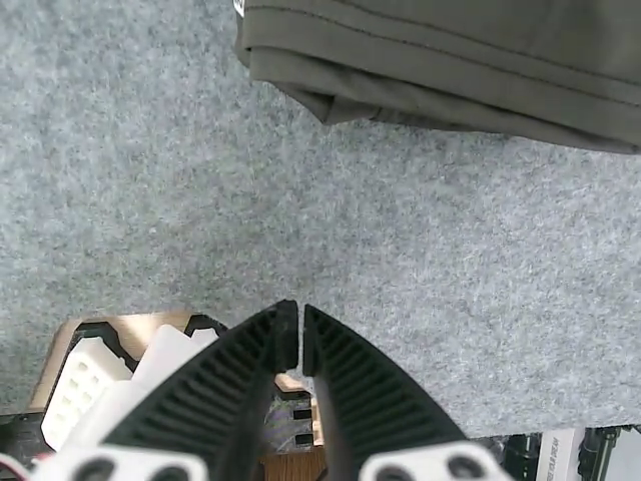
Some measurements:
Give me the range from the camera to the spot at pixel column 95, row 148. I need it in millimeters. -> It's about 196mm away.
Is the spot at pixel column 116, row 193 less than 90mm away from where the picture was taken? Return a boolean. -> false
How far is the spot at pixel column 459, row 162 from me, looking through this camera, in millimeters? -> I'd say 211mm.
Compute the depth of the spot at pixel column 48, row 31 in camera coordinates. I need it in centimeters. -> Approximately 18.0cm.
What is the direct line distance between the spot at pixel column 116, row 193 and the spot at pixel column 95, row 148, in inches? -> It's about 0.8in.
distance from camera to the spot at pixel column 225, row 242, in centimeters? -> About 21.4cm.
